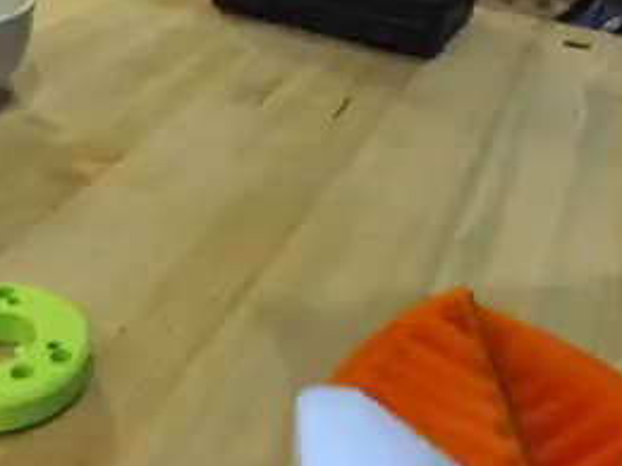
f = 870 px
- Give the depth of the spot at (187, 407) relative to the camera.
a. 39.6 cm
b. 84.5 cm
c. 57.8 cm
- a
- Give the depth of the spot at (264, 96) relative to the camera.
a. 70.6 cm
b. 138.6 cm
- a
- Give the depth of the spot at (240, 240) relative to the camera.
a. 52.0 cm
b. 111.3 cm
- a
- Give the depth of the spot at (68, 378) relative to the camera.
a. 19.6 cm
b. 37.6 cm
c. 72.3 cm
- b
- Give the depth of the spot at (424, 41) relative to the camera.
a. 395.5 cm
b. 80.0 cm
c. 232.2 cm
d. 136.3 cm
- b
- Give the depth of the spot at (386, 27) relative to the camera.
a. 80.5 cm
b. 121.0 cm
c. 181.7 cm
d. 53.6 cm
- a
